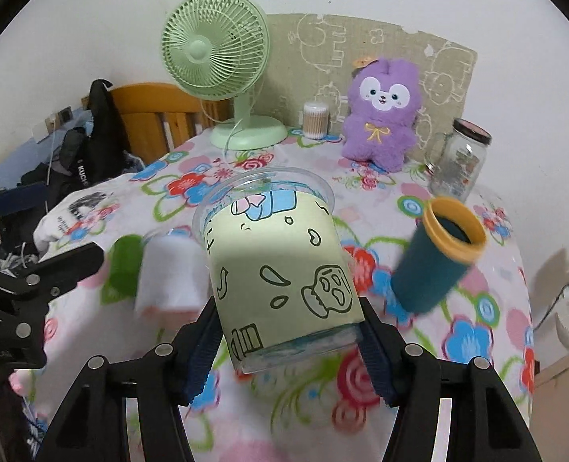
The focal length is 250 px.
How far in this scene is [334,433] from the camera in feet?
0.472

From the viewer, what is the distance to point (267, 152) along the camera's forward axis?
46.4cm

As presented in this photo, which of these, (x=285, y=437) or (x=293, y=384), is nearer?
(x=285, y=437)

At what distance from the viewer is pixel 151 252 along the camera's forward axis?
0.637 feet

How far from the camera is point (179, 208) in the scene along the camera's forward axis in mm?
341

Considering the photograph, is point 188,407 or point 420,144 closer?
point 188,407

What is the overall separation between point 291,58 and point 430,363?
586 millimetres

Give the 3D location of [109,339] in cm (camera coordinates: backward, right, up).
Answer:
(-19.2, -18.5, -11.2)

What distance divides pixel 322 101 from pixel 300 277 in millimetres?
525

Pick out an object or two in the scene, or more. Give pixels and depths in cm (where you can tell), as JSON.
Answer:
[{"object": "pale green cartoon sleeve", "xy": [282, 274], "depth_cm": 8.2}, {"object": "cotton swab tub", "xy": [316, 118], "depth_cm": 48.4}, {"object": "green fan", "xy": [218, 58], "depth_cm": 31.8}, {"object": "purple plush", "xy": [382, 114], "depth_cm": 37.0}, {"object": "glass jar", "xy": [462, 158]}]

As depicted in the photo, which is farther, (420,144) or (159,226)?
(420,144)

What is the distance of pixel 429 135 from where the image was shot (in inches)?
16.88

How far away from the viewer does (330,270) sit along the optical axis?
0.088 m

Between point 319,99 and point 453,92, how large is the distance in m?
0.299

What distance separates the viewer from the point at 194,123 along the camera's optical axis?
684 millimetres

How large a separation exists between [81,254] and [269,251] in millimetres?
99

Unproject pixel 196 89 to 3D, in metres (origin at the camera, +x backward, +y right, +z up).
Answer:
(-0.381, -0.164, 0.263)

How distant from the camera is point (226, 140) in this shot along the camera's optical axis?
0.475 metres
